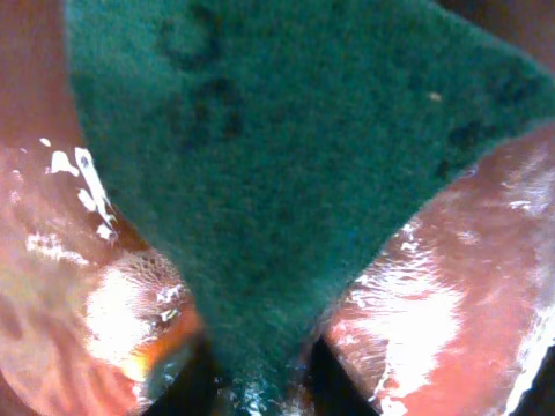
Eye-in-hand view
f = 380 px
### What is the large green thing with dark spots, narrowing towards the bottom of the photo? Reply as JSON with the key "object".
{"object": "sponge or cleaning cloth"}

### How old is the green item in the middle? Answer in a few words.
Can't tell from the photo.

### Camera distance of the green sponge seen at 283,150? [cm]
7.7 centimeters

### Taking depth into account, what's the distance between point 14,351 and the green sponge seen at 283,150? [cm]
9.1 centimeters

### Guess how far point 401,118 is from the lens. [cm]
7.6 centimeters

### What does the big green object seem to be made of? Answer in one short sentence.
It seems to be made of a soft, flexible material such as foam or fabric.

